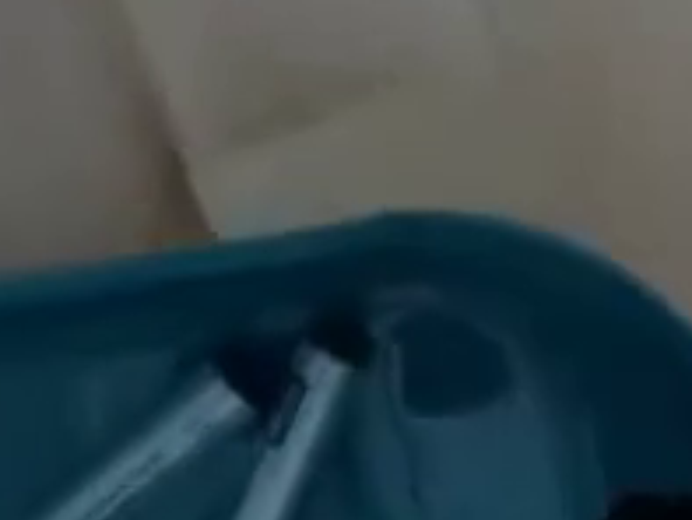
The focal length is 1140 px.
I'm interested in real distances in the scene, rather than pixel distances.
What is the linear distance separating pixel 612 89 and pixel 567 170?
13mm

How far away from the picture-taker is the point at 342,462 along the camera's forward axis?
149 millimetres

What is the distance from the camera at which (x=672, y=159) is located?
6.15 inches

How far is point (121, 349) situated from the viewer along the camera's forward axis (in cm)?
15.4

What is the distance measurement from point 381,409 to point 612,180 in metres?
0.046

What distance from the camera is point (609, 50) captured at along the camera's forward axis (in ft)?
0.509

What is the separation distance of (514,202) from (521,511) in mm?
44

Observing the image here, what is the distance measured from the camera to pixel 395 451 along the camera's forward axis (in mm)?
148

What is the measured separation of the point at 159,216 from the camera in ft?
0.554

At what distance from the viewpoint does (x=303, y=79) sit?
0.533 ft

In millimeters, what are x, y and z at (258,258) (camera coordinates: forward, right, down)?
(147, -10, 0)

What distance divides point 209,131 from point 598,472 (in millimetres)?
71

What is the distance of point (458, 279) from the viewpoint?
0.146 meters

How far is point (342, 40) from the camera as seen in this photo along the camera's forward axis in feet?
0.527

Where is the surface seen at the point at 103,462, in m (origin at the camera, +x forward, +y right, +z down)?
(0.154, -0.030, 0.026)

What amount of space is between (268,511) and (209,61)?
0.061 meters

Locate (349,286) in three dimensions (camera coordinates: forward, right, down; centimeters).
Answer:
(14.9, 0.1, 0.4)

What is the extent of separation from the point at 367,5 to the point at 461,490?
6.6cm
